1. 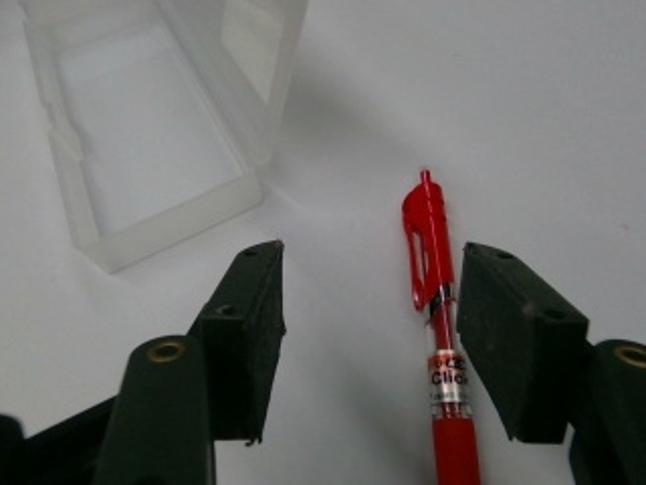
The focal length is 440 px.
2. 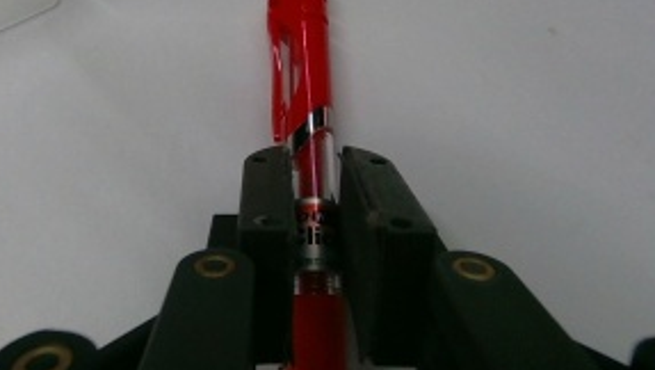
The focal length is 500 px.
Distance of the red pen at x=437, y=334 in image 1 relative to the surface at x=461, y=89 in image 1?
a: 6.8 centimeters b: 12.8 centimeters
b
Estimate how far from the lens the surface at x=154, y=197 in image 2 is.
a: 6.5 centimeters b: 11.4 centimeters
b
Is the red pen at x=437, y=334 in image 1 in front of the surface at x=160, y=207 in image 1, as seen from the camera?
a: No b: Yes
b
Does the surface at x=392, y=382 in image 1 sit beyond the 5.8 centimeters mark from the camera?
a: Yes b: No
a
